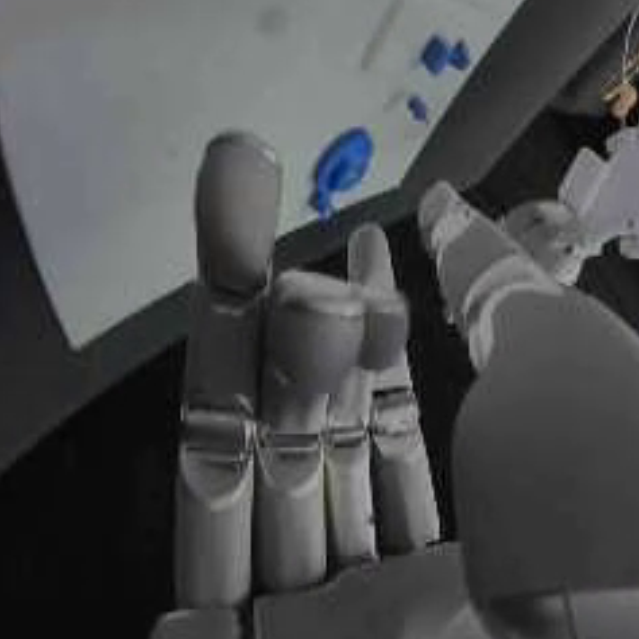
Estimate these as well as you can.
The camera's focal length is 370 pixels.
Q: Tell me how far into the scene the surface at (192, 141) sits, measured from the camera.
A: It's 7.8 inches away.
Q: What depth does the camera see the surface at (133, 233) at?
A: That's 8.7 inches.
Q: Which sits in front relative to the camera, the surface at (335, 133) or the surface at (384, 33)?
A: Closer: the surface at (384, 33)
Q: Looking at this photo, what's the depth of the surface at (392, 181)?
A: About 17.5 inches from the camera.
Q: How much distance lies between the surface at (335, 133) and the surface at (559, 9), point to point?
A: They're about 12.2 inches apart.
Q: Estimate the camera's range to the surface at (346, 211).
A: Somewhere near 17.3 inches.
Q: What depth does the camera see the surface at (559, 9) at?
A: Depth: 11.9 inches.
